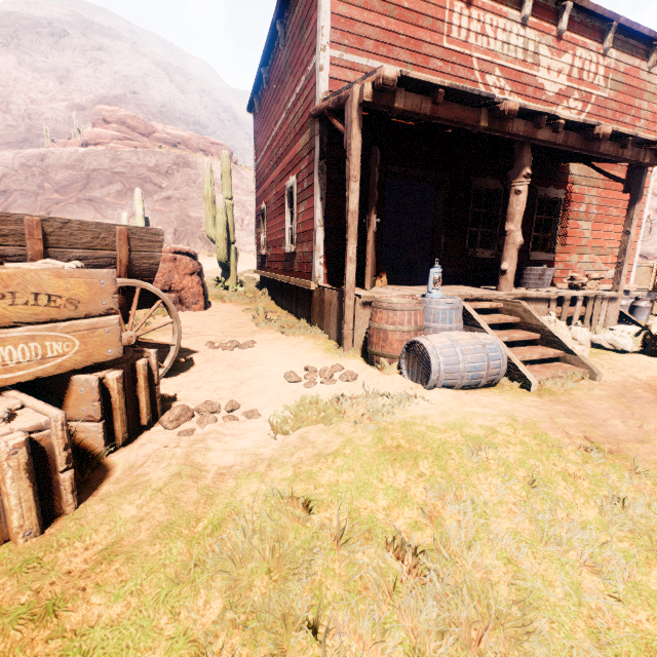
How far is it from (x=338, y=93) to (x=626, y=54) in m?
8.44

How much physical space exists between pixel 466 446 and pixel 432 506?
664 millimetres

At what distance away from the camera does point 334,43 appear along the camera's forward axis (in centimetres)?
577

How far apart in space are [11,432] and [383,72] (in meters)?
4.63

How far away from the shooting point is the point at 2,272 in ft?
5.33

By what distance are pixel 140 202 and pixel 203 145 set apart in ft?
137

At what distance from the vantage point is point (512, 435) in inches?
102

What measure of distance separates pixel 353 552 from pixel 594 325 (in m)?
7.61

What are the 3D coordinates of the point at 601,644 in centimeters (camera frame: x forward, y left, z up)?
(129, -107, -124)

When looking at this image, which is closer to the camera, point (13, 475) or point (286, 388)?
point (13, 475)

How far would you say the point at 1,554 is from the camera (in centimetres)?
135

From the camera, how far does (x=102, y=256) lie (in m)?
2.99

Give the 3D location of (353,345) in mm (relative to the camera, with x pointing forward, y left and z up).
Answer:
(4910, -376, -253)

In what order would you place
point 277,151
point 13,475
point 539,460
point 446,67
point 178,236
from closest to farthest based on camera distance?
point 13,475 < point 539,460 < point 446,67 < point 277,151 < point 178,236

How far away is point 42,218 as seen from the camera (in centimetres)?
256

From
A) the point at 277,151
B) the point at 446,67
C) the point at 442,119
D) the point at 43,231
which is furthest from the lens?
the point at 277,151

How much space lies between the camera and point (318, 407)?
274 cm

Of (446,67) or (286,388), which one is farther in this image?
(446,67)

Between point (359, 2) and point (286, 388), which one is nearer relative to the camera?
point (286, 388)

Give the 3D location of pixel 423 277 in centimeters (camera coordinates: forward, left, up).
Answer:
(1177, -340, 182)

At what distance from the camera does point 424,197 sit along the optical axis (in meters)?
15.8

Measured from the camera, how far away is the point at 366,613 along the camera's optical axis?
4.10 feet

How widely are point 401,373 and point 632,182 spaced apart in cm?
683
